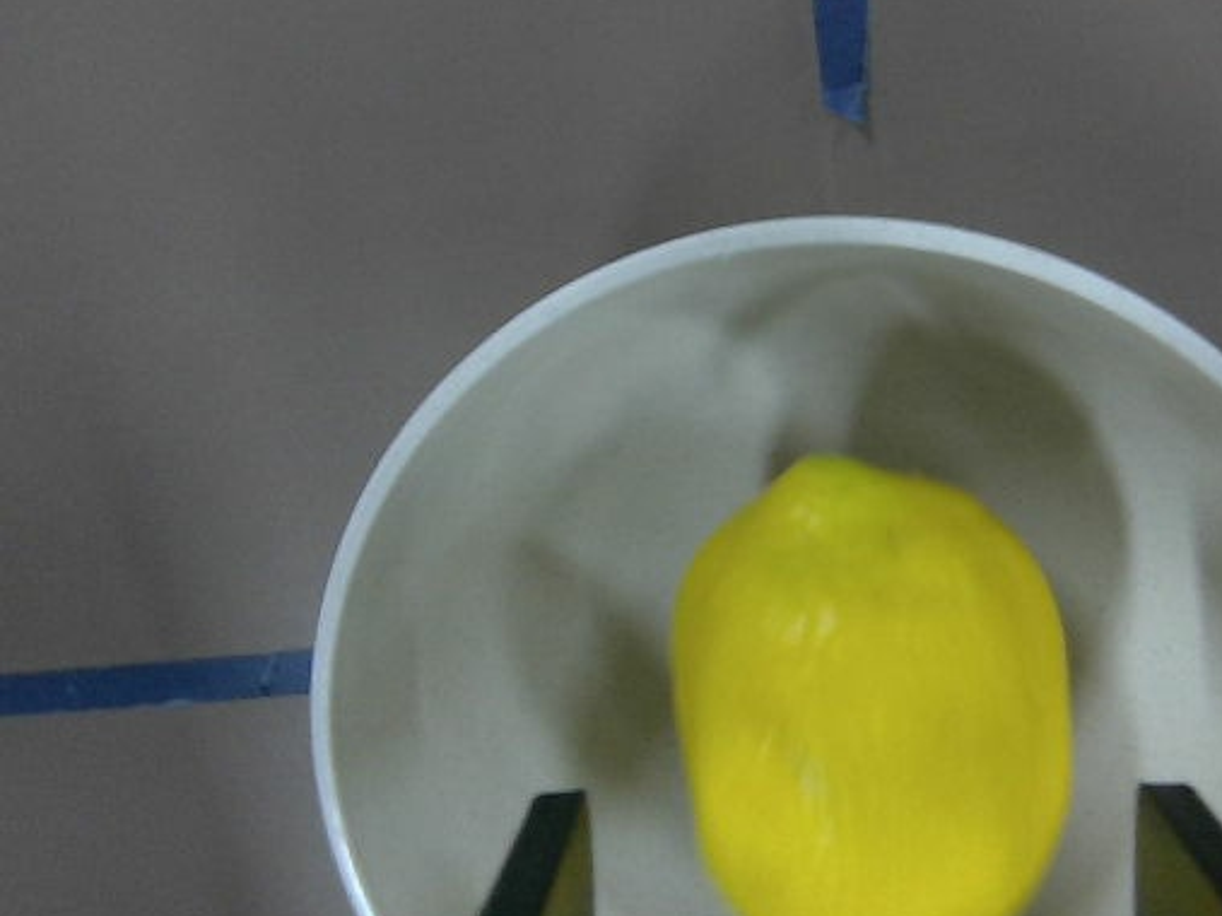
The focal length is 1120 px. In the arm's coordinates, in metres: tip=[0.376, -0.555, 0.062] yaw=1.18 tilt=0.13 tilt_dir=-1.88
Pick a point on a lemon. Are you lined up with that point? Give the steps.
Lemon: at (873, 719)
Spot straight below the gripper: (861, 808)
Gap right in the image ≈ 0.002 m
Gap up in the image ≈ 0.014 m
Image right, in the arm's axes = (cos(yaw), sin(yaw)) = (cos(1.18), sin(1.18)) = (0.381, 0.925)
Image up, in the arm's axes = (-sin(yaw), cos(yaw)) = (-0.925, 0.381)
Move = gap right × image right + gap up × image up = 0.002 × (0.381, 0.925) + 0.014 × (-0.925, 0.381) = (-0.012, 0.007) m
Target = tip + move = (0.376, -0.555) + (-0.012, 0.007) = (0.364, -0.548) m
Distance to move = √((-0.012)² + 0.007²) = 0.014 m
Lined up (within 0.02 m)? 0.014 < 0.02, so yes
